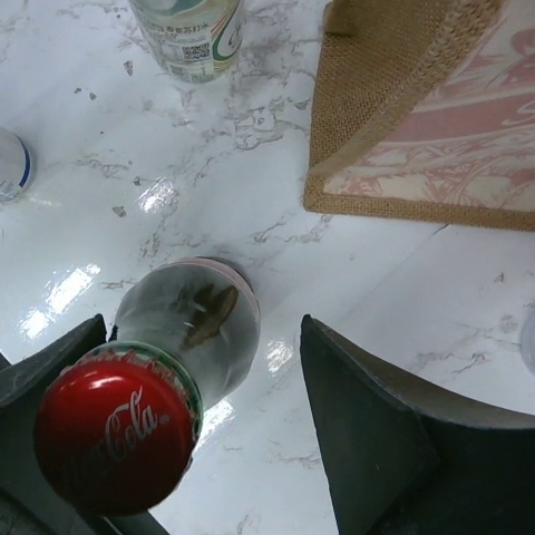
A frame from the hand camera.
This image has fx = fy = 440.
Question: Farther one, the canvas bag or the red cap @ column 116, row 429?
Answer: The canvas bag

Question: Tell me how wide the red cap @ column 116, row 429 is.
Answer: 1 inch

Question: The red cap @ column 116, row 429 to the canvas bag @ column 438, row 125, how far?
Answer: 7 inches

